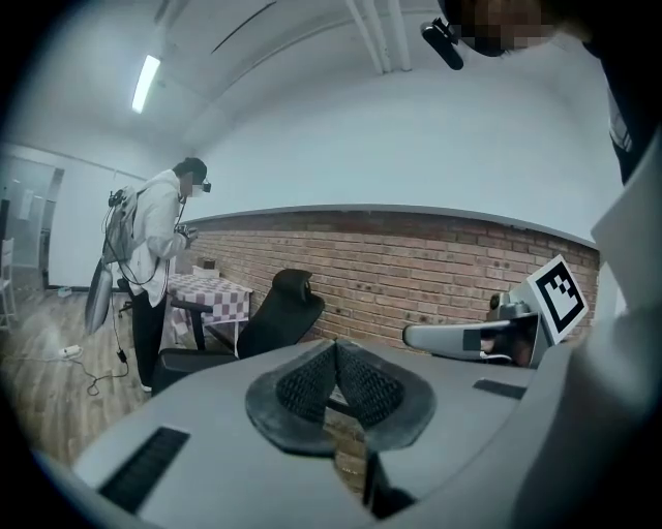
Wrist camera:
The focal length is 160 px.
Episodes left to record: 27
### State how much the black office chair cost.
The photo can't tell me what the chair cost.

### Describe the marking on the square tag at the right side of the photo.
It has a blocky black-and-white pattern with a white border.

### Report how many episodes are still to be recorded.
27 episodes

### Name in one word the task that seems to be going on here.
Demonstration

### From where this photo was taken, how far away is the surface at (388,322)? Reply in plain English.
Approximately 0.850 meters.

### What's the camera's distance to the chequered table seen at (212,296)? Reply in plain English.
Roughly 0.932 meters.

### Checking: how far is the surface at (460,177) from my camera right now? Reply in plain English.
The camera is 0.621 meters from the surface at (460,177).

